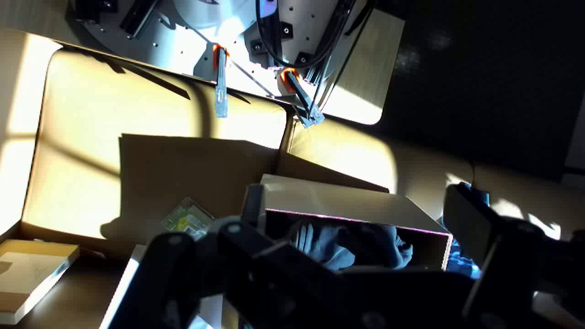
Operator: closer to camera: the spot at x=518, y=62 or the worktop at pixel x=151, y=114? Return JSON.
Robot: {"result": "worktop at pixel x=151, y=114"}
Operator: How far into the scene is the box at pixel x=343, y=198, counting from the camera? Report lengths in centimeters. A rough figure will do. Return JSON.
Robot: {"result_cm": 75}
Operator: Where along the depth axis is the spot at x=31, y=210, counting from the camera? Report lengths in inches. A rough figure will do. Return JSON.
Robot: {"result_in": 32}
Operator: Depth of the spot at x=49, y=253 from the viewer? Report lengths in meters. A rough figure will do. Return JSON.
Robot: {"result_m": 0.78}
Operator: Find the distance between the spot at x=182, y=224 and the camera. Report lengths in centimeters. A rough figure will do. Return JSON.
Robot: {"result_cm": 84}
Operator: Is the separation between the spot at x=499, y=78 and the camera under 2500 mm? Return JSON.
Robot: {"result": true}
